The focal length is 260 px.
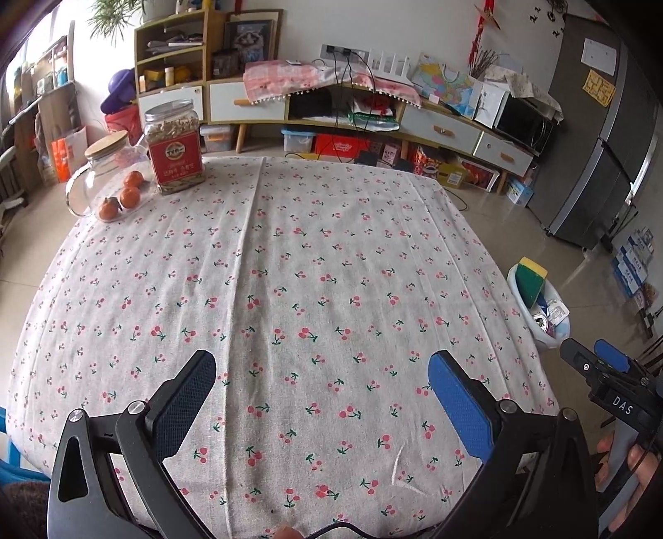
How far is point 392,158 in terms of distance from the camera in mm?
1270

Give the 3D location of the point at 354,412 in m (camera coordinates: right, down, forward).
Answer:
(0.027, 0.116, 0.200)

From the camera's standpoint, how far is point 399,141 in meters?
1.20

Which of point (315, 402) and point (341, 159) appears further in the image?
point (341, 159)

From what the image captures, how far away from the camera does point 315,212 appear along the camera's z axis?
36.9 cm

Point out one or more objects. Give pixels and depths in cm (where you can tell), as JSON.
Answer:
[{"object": "red-labelled jar", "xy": [176, 149], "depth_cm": 30.8}, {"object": "glass pitcher", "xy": [104, 165]}, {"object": "bench", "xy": [332, 256], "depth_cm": 31.6}]

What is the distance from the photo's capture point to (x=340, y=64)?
88.7cm

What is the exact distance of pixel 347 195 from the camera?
16.18 inches

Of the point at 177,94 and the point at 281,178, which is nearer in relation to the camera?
the point at 281,178

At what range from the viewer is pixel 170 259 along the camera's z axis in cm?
27.3

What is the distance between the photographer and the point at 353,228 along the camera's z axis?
0.36 m

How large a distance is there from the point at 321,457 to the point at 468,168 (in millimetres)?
1659

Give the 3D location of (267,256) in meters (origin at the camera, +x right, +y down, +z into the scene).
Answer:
(-0.068, -0.028, 0.300)

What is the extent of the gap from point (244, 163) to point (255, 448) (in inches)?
17.78

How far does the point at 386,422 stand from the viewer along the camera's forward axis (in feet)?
0.64

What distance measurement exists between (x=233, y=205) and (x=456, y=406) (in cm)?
36.3

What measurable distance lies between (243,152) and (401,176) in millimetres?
996

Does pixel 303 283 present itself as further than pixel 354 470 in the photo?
Yes
